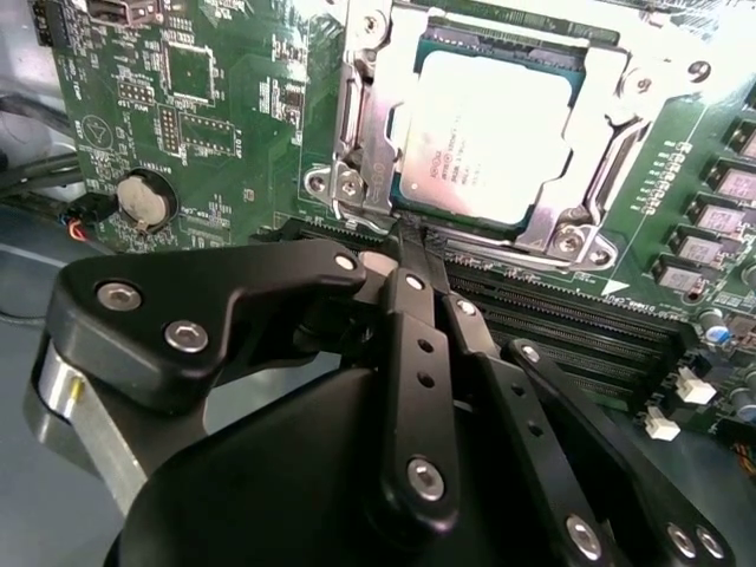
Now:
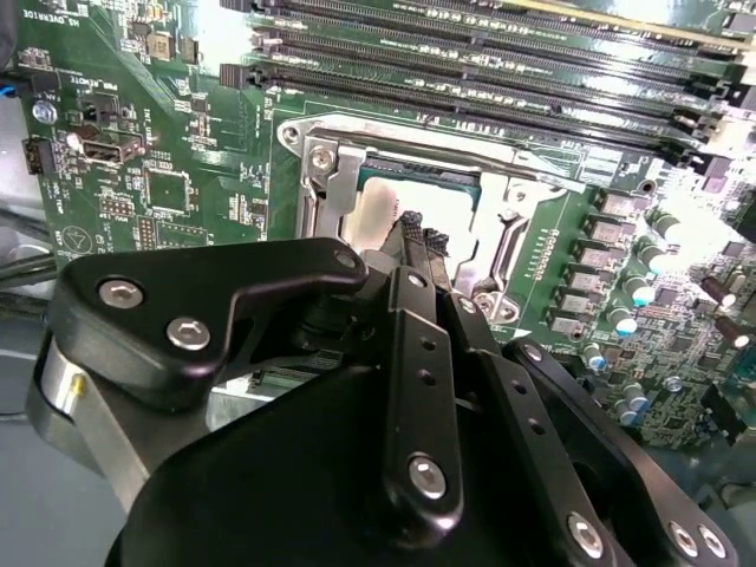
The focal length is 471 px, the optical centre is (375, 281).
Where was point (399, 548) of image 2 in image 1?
on the gripper
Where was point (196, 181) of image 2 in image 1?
[221, 59]
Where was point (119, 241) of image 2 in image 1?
[140, 136]
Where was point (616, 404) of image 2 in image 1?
[732, 393]
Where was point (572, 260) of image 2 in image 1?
[704, 189]
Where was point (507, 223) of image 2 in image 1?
[616, 128]
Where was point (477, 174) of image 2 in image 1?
[582, 52]
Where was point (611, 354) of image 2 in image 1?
[739, 326]
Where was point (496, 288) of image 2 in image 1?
[590, 221]
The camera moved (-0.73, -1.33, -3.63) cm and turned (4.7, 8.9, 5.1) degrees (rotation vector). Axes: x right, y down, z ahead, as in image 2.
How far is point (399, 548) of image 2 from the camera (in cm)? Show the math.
Match in image 1: it moves with the camera, so can't triangulate
Estimated depth ≈ 6.0 cm
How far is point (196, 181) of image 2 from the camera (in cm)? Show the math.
Match in image 1: (221, 59)
Lens distortion: small
With the camera's turn undone = (221, 59) rotated by (-4.7, -8.9, -5.1) degrees = (123, 109)
Parallax in x = 123 − 196 = -73 px
Pixels from centre = 123 − 375 = -252 px
Depth = (focal length × move right − pixels from centre × move ahead) / parallax = (471 × (-0.73) − (-252) × (-3.63)) / (-73) = (-343.83 − 914.76) / (-73) = -1258.59 / (-73) = 17.2 cm
